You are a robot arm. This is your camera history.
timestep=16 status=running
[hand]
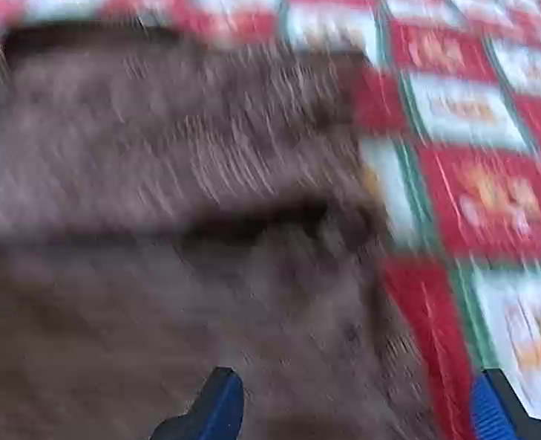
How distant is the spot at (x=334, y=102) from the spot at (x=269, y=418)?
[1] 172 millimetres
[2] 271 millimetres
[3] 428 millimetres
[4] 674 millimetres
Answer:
[1] 172 millimetres
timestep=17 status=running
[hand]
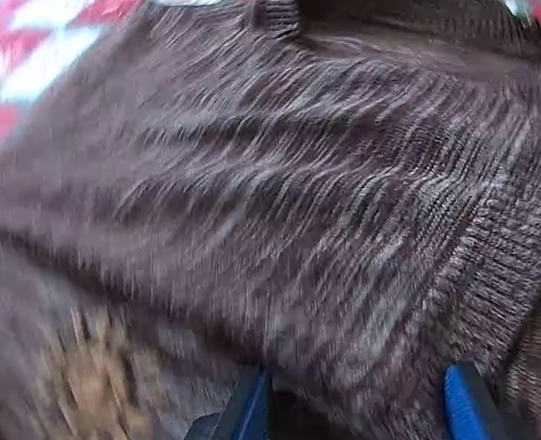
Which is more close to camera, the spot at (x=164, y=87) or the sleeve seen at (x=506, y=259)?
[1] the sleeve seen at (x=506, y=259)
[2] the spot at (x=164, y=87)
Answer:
[1] the sleeve seen at (x=506, y=259)
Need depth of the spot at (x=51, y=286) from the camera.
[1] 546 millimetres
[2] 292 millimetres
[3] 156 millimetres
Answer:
[3] 156 millimetres
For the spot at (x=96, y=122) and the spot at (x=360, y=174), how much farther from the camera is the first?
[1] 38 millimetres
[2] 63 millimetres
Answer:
[2] 63 millimetres
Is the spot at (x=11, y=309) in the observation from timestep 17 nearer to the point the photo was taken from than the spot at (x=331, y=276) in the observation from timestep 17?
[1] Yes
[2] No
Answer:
[2] No
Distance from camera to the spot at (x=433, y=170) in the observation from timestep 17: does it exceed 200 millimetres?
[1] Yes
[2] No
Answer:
[2] No
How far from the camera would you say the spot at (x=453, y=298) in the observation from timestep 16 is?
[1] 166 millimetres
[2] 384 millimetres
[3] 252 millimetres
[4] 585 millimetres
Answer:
[1] 166 millimetres
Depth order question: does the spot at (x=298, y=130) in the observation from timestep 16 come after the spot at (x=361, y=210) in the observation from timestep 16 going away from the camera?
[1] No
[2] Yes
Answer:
[2] Yes
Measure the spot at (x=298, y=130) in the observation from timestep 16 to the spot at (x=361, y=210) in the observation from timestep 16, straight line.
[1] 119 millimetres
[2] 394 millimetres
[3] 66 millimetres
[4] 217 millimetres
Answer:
[3] 66 millimetres
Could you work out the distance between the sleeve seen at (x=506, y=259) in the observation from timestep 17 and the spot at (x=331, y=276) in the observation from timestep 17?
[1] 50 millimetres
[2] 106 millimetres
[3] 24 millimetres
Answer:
[1] 50 millimetres
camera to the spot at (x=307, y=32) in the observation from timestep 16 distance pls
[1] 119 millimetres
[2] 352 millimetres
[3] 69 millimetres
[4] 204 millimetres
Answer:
[2] 352 millimetres
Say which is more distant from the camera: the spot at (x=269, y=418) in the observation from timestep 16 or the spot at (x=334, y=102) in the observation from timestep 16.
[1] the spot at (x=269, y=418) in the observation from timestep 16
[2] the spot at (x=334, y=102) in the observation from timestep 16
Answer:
[2] the spot at (x=334, y=102) in the observation from timestep 16
